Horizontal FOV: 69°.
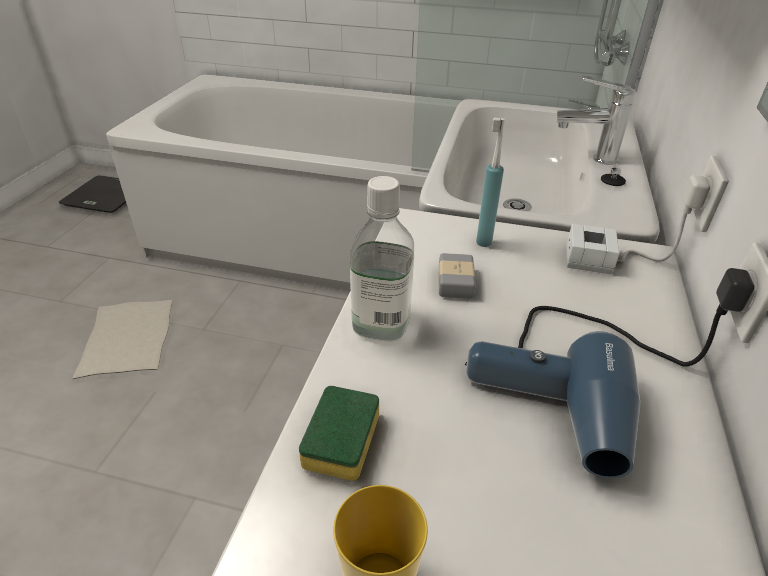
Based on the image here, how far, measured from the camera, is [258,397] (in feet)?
5.73

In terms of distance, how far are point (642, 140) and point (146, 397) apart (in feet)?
5.18

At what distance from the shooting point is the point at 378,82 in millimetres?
2353

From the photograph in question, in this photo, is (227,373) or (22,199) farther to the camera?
(22,199)

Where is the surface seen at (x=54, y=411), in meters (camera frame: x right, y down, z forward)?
(-1.004, 0.376, 1.690)

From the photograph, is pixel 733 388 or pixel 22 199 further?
pixel 22 199

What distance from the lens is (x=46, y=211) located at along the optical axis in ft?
8.57

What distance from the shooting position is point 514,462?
1.964 ft

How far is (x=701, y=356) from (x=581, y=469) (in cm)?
23.3

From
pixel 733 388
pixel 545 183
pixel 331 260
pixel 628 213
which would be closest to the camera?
pixel 733 388

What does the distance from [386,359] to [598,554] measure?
0.32m

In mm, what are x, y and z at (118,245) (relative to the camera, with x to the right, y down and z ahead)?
(-1148, -184, 2400)

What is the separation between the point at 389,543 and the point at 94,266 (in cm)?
216.1

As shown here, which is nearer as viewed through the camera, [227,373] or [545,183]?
[545,183]

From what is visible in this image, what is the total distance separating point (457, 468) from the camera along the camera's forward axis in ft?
1.94

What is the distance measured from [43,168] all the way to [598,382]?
9.901 feet

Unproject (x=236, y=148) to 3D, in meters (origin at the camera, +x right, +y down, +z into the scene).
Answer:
(-0.505, -0.477, 1.899)

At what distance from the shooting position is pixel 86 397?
173.5 centimetres

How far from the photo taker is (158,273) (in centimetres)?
224.6

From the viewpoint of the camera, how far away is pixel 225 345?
192.6cm

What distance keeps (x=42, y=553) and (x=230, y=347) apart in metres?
0.78

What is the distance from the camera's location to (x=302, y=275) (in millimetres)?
2193

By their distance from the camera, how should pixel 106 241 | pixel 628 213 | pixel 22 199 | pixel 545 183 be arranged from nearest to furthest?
1. pixel 628 213
2. pixel 545 183
3. pixel 106 241
4. pixel 22 199
